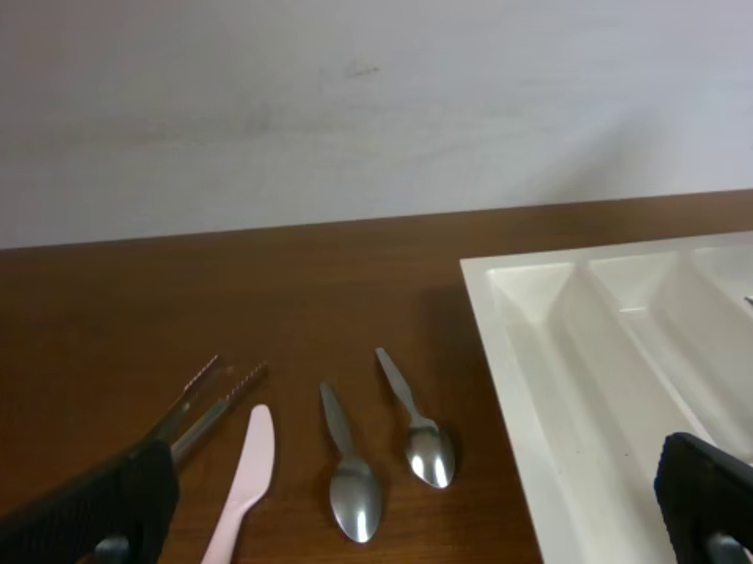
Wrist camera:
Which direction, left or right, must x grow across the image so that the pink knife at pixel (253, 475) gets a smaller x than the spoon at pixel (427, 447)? right
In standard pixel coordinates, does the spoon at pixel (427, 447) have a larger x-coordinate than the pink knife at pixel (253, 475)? yes
